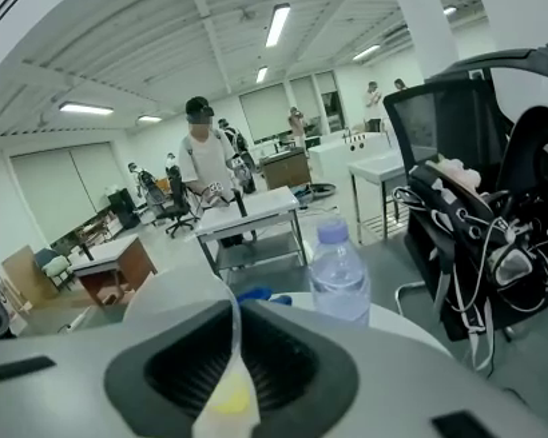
The bottle seen at (x=341, y=267) or the surface at (x=318, y=174): which one is nearer the camera? Answer: The bottle seen at (x=341, y=267)
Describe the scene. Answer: This is a wide-angle view of a bright white room with tables, office chairs and strip lights on the ceiling. A person in a dark cap and a light T-shirt stands behind a table, and a few other people are further back. Near the camera there is a plastic bottle on a round white surface, with a black chair loaded with gear and cables to the right.
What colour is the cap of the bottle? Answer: The bottle's cap is a pale purple or lavender colour.
Does the surface at (x=74, y=222) lie farther from the camera than the surface at (x=233, y=206)? Answer: Yes
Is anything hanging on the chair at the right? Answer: Yes, a dark bag or bundle of gear with white cables is on it.
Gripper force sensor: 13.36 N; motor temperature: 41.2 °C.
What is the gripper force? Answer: The gripper force is 13.36 N.
Check which of the surface at (x=300, y=271) and the surface at (x=189, y=58) is farther from the camera. Answer: The surface at (x=189, y=58)
Between the surface at (x=189, y=58) and the bottle seen at (x=341, y=267), how far is it? Answer: Roughly 3.86 m
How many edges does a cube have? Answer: A cube has 12 edges.
